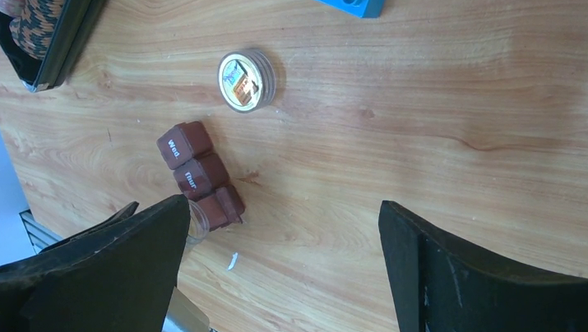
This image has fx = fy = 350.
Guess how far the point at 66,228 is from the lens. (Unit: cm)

Around 58.4 cm.

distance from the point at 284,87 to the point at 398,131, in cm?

7.8 cm

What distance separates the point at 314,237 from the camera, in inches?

I'd estimate 10.0 in.

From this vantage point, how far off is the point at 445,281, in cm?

Roughly 8.0 cm from the viewpoint.

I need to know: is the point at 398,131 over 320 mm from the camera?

No

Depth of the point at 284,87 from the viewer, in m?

Looks like 0.224 m.

